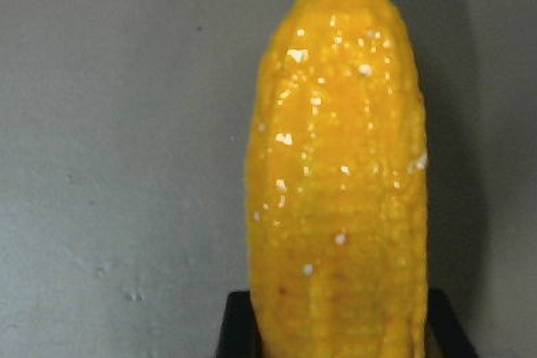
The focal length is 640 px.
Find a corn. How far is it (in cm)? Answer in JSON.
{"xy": [335, 161], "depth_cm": 13.4}
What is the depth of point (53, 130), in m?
0.17
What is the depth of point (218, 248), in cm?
17.2
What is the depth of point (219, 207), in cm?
17.1
